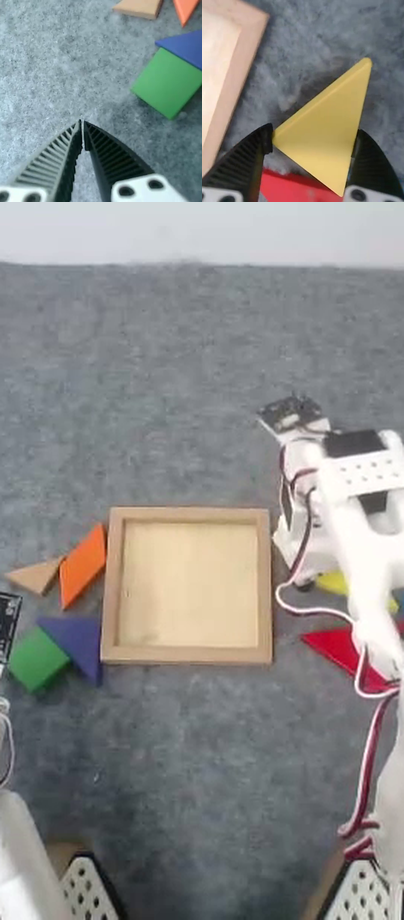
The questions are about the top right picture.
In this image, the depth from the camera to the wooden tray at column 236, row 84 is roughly 104 millimetres.
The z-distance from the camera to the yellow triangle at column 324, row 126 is 106 millimetres.
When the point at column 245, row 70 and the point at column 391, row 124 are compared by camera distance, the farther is the point at column 391, row 124.
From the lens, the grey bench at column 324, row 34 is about 101 millimetres away.
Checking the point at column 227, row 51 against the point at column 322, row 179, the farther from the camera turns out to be the point at column 322, row 179.
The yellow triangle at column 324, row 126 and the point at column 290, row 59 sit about 42 millimetres from each other.
